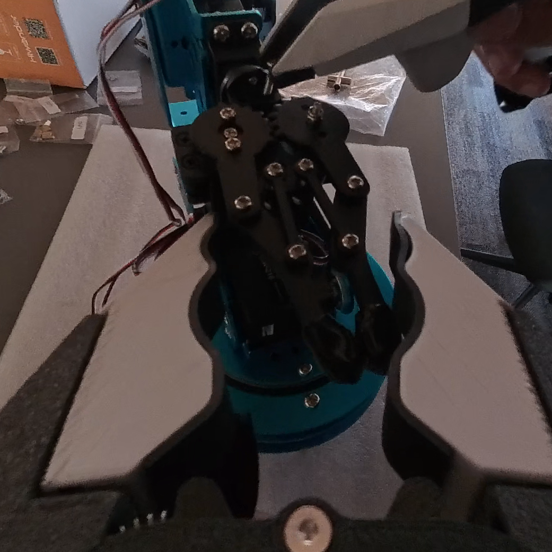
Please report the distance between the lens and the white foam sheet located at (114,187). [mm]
It's about 355 mm away.

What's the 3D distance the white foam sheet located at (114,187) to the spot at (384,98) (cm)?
Roughly 28.1 cm in a straight line.

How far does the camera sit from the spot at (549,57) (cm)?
Estimated at 18.2 cm.

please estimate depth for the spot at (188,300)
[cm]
Depth: 9.7 cm.

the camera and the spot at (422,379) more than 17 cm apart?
no

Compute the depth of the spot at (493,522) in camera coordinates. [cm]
Its depth is about 6.0 cm.

